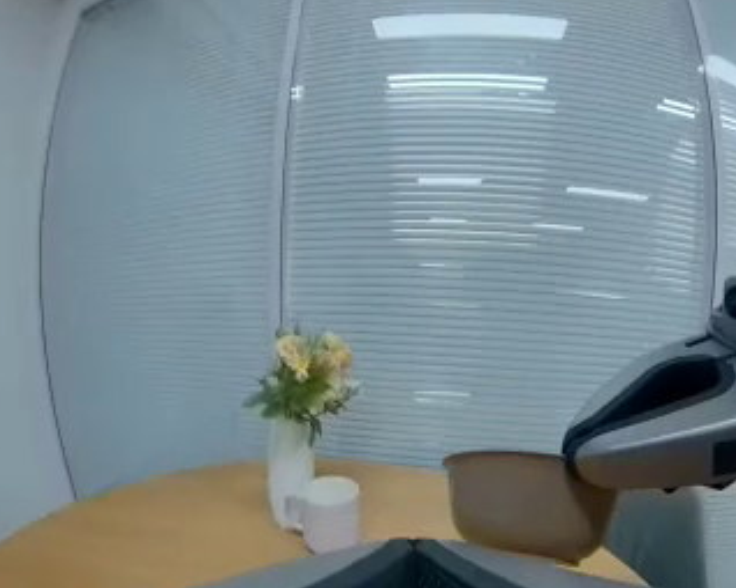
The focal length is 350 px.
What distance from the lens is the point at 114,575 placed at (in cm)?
33.2

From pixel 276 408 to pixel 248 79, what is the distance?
3.132ft

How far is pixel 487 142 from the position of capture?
0.81 metres

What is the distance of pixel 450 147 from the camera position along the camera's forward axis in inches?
32.55

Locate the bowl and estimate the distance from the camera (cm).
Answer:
[528, 501], 12.6 cm

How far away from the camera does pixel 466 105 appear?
0.82m

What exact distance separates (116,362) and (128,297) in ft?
0.75

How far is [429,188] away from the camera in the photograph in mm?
836

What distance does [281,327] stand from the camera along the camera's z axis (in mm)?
906

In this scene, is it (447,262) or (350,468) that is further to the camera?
(447,262)

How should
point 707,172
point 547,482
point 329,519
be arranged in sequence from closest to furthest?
point 547,482
point 329,519
point 707,172

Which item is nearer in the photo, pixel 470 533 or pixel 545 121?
pixel 470 533

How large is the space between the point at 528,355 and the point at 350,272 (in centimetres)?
47.9

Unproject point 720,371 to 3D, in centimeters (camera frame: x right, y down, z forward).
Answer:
(16.6, 2.8, 11.5)

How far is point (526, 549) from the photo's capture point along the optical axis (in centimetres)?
12.0

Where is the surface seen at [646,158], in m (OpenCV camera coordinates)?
(0.669, -0.371, 0.711)

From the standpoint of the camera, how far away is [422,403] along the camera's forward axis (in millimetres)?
823

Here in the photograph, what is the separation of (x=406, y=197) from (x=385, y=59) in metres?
0.39
